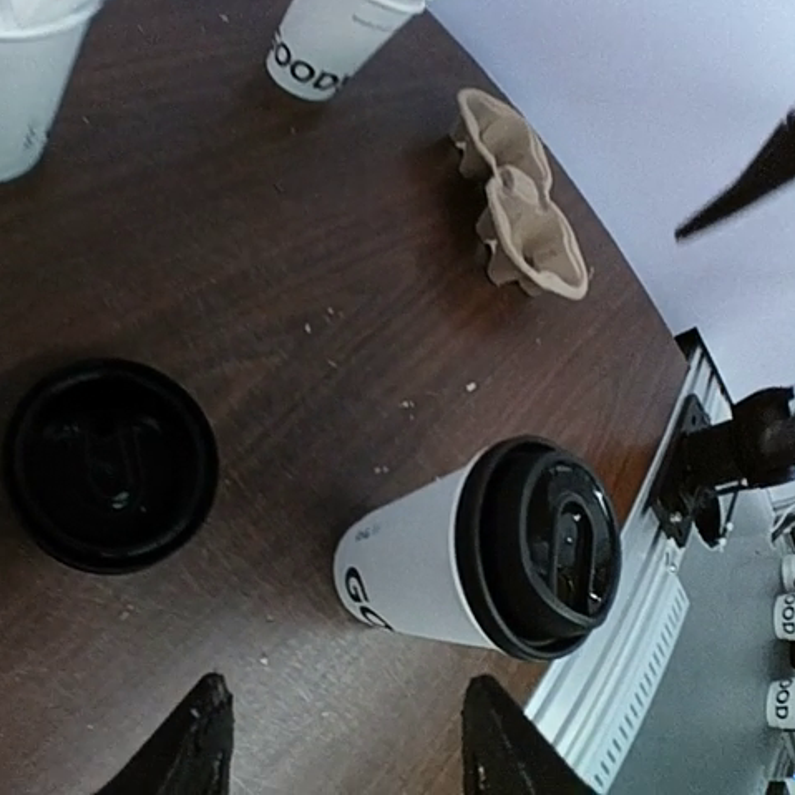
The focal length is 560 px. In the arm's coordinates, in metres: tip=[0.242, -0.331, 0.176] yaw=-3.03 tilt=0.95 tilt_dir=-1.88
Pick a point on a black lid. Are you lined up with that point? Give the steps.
Black lid: at (108, 447)
Where the gripper would land, going straight down: (166, 658)
Gap right in the image ≈ -0.038 m
Gap up in the image ≈ 0.087 m
Image right, in the arm's axes = (cos(yaw), sin(yaw)) = (cos(-3.03), sin(-3.03)) = (-0.994, -0.111)
Image up, in the arm's axes = (-sin(yaw), cos(yaw)) = (0.111, -0.994)
Move = gap right · image right + gap up · image up = -0.038 · (-0.994, -0.111) + 0.087 · (0.111, -0.994) = (0.047, -0.082) m
New position = tip + move = (0.242, -0.331) + (0.047, -0.082) = (0.289, -0.413) m
Length of the move = √(0.047² + (-0.082)²) = 0.095 m
Lined up (within 0.02 m)? 0.095 ≥ 0.02, so no
